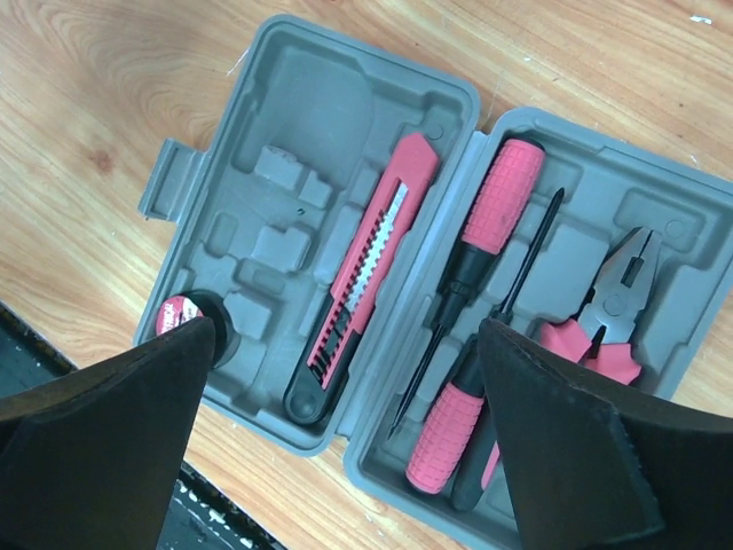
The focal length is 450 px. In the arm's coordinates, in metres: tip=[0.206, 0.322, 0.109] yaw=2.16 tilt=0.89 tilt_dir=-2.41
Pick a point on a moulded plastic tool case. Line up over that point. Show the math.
Moulded plastic tool case: pixel (266, 206)
Going straight down, the gripper lands at: (375, 313)
Gap right in the picture ≈ -0.061 m
Gap up in the picture ≈ 0.055 m
Picture right, in the arm's axes = (cos(yaw), sin(yaw)) = (cos(2.16), sin(2.16)) = (-0.556, 0.831)
Picture up, in the arm's axes = (-sin(yaw), cos(yaw)) = (-0.831, -0.556)
Move = gap right × picture right + gap up × picture up = -0.061 × (-0.556, 0.831) + 0.055 × (-0.831, -0.556) = (-0.012, -0.081) m
New position = tip + move = (0.206, 0.322) + (-0.012, -0.081) = (0.194, 0.241) m
Distance to move = √((-0.012)² + (-0.081)²) = 0.082 m
Lined up to begin with (within 0.02 m)? 0.082 ≥ 0.02, so no
